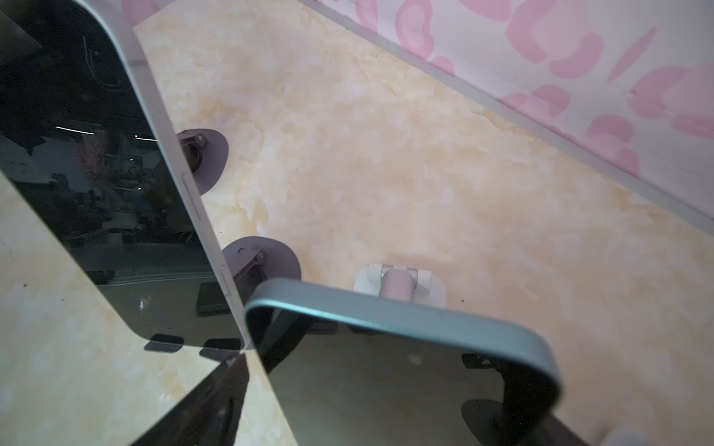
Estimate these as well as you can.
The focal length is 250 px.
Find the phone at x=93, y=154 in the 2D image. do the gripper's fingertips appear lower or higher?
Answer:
lower
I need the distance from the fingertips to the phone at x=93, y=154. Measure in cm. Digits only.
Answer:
11.4
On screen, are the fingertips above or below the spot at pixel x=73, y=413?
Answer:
above
